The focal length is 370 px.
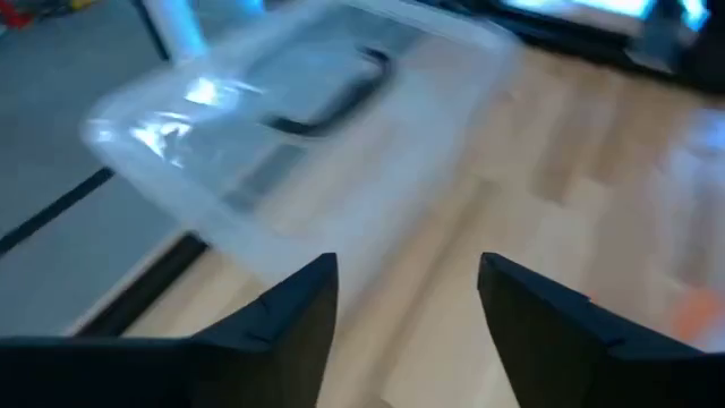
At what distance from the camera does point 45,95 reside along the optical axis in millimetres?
1643

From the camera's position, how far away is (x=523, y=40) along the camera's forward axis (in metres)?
0.555

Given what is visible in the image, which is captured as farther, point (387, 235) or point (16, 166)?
point (16, 166)

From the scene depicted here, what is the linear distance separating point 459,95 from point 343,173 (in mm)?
201

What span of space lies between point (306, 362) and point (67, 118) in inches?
77.93

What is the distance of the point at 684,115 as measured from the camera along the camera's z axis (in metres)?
0.450

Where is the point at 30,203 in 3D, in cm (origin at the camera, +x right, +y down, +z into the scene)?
(-117.4, -1.6, 126.7)

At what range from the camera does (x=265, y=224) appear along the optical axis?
1.201 feet

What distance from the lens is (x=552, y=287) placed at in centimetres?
7.8

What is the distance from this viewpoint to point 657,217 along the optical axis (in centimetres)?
36.2

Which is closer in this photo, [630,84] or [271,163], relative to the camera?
[271,163]

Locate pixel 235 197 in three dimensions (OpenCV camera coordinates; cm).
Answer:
(-13.8, -1.1, 38.7)

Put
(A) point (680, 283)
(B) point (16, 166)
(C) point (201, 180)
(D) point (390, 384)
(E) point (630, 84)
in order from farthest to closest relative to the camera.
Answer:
(B) point (16, 166) > (E) point (630, 84) > (C) point (201, 180) > (A) point (680, 283) > (D) point (390, 384)

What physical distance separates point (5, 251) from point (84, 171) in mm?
353

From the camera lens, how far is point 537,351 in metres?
0.074

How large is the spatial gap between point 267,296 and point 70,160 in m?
1.736

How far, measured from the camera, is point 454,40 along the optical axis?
565 millimetres

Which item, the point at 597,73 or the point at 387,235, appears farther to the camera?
the point at 597,73

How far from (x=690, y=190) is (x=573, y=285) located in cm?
18.9

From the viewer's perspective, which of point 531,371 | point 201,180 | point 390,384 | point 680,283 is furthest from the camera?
point 201,180

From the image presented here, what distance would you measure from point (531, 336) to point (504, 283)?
0.56 inches

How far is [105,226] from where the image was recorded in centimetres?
120.3

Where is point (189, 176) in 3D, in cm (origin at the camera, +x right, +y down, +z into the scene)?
(-19.6, -3.5, 40.7)
